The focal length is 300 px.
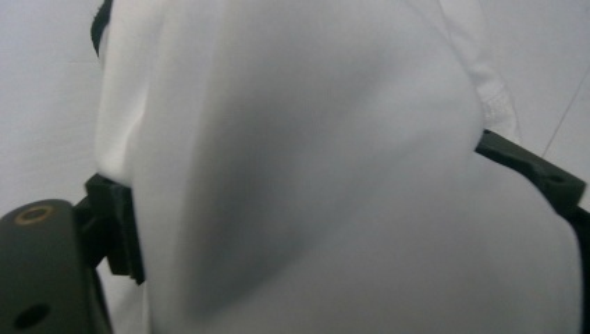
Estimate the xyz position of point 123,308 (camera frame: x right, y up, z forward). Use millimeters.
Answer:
(-47, -39, 83)

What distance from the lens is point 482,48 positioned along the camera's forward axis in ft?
0.419

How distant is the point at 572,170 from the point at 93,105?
0.191 m

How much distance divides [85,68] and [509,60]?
17.5cm

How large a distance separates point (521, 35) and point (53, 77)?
7.69 inches

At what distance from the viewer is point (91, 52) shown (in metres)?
0.113

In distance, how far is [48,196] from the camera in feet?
0.330

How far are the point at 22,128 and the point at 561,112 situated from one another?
0.213 metres

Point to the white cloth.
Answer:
[313,173]

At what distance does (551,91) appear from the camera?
0.132 m

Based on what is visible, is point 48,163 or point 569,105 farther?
point 569,105

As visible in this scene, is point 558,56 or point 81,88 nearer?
point 81,88

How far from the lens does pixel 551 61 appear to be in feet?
0.445

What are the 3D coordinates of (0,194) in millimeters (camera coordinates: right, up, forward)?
(-97, -9, 99)

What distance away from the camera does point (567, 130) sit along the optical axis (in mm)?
129

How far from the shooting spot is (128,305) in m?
0.083

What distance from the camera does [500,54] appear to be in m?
0.133
